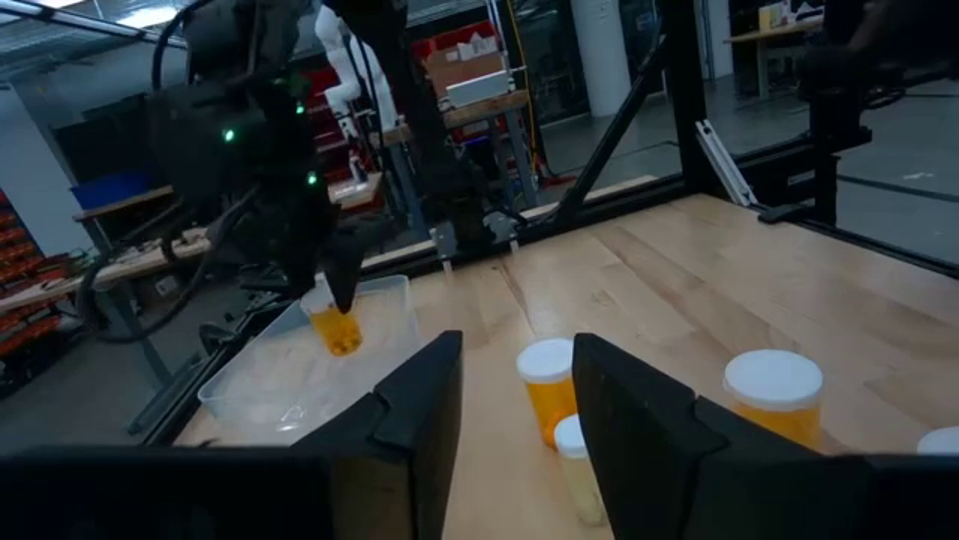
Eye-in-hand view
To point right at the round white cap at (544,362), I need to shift 1.2 inches right and 4.5 inches down.
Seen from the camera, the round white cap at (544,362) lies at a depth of 13.1 inches.
